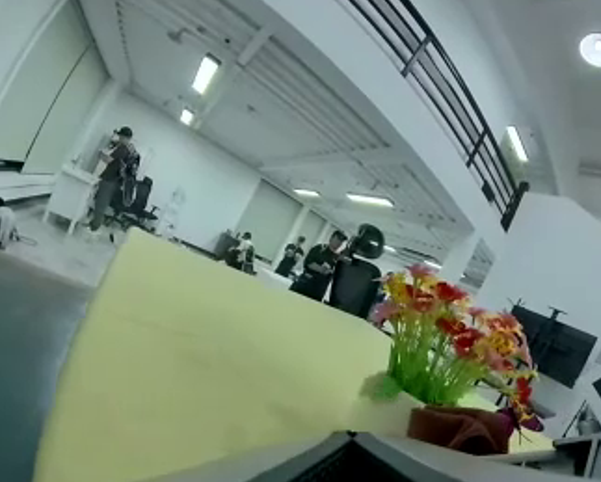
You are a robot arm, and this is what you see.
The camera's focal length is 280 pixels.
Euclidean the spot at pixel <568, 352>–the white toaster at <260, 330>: no white toaster in this image
